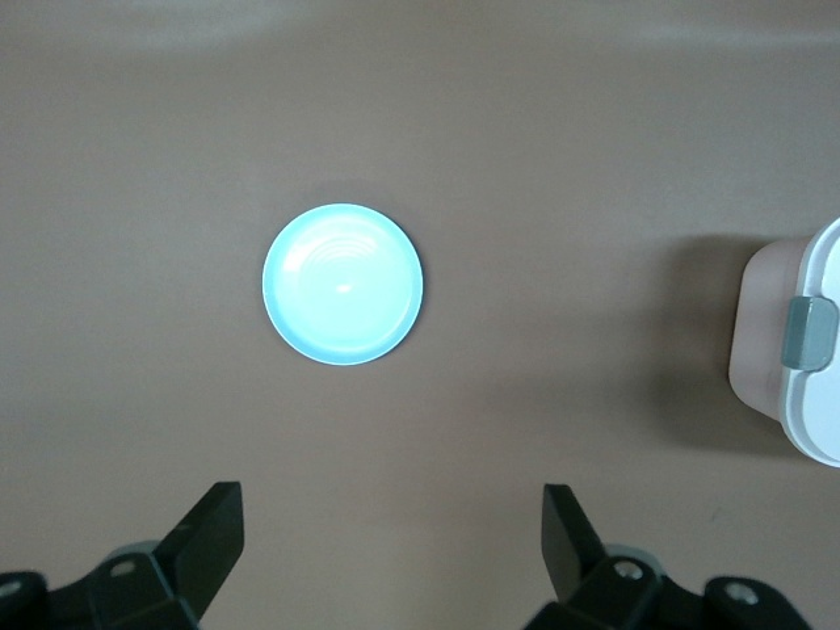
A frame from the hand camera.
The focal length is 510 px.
How broad is the light blue plate (cm)? Format: JSON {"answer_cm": 18.7}
Checking: how far is the light blue plate from my camera right now (cm)? Format: JSON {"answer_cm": 59.8}
